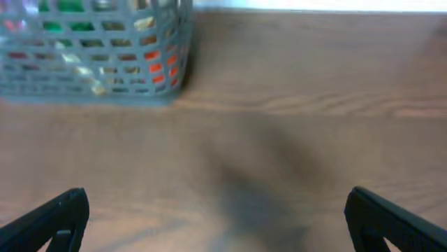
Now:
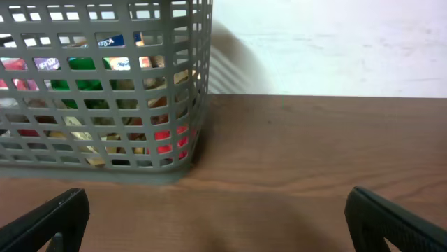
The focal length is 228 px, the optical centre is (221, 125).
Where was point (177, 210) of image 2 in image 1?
[174, 127]
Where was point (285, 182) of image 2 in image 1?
[263, 101]
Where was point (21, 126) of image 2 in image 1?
[20, 61]
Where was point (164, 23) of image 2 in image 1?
out of view
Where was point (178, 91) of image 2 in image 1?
[166, 26]
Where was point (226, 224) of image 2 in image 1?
[214, 137]
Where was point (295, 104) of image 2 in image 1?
[282, 19]
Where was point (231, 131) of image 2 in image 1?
[218, 51]
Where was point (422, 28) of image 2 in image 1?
out of view
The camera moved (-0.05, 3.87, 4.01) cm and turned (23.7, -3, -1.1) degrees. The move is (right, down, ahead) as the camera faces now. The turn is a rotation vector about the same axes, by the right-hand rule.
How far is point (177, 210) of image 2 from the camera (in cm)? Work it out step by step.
Same point in image 1: (174, 127)
Lens distortion: small
Corrected for the turn = (174, 127) rotated by (-23.7, 3, 1.1) degrees = (182, 226)
Shift in y = 226 - 210 = 16 px
Pixels from centre = 226 - 125 = 101 px
Depth = (focal length · move down - pixels from centre · move ahead) / shift = (228 · 3.87 - 101 · 4.01) / 16 = (882.36 - 405.01) / 16 = 477.35 / 16 = 29.8 cm
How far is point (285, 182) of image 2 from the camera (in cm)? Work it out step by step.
Same point in image 1: (263, 101)
Lens distortion: small
Corrected for the turn = (263, 101) rotated by (-23.7, 3, 1.1) degrees = (277, 199)
Shift in y = 199 - 182 = 17 px
Pixels from centre = 199 - 125 = 74 px
Depth = (focal length · move down - pixels from centre · move ahead) / shift = (228 · 3.87 - 74 · 4.01) / 17 = (882.36 - 296.74) / 17 = 585.62 / 17 = 34.4 cm
